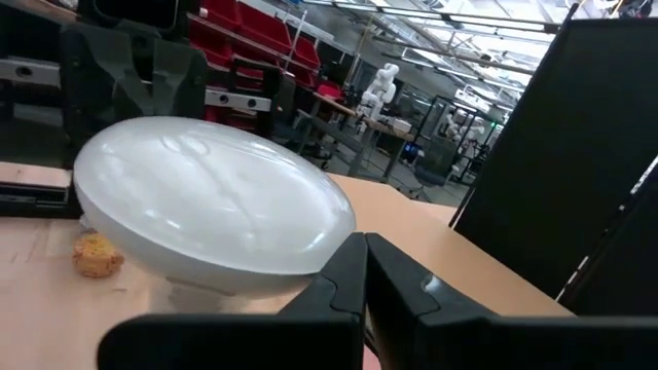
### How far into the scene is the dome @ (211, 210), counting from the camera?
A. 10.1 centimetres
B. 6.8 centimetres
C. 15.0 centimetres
A

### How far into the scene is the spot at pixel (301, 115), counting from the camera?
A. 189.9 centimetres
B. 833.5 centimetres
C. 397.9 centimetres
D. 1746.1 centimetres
C

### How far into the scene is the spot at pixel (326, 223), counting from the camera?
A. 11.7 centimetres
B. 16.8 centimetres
A

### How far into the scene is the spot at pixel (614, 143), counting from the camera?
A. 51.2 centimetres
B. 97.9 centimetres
B

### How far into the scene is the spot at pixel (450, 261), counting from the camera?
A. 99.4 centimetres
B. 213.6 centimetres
A

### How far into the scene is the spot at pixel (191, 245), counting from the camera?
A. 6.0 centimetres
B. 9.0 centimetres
B

